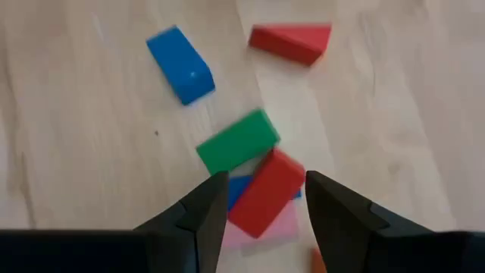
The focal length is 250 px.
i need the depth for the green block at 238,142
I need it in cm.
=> 18.8 cm
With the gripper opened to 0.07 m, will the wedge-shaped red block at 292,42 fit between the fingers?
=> yes
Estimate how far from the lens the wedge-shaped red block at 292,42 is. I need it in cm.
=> 19.2 cm
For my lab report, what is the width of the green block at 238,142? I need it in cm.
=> 3.0 cm
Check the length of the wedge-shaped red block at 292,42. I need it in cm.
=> 6.5 cm
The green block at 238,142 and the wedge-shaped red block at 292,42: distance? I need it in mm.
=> 90 mm
